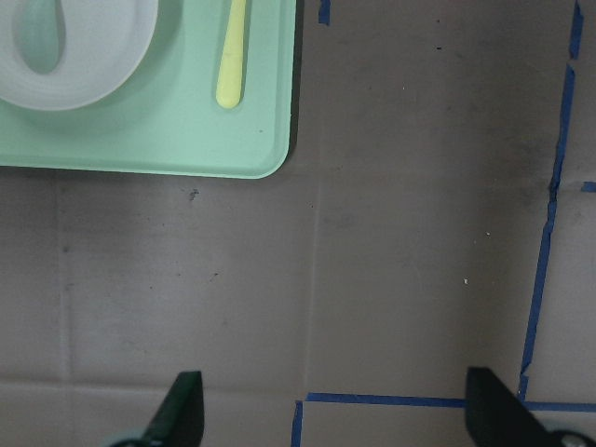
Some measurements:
Prompt: If the end effector travels 49 centimetres straight along where it's pointed, does it stop short of the plate located at [108, 33]?
Response: nope

Prompt: What is the depth value of the spoon located at [40, 23]?
Response: The camera is 38.3 centimetres from the spoon located at [40, 23].

Prompt: Looking at this frame, should the TCP go left to align with the spoon located at [40, 23]?
Response: yep

Prompt: Relative to my fingertips, how far to the side is the plate located at [108, 33]?
Response: Should be 18.6 centimetres left.

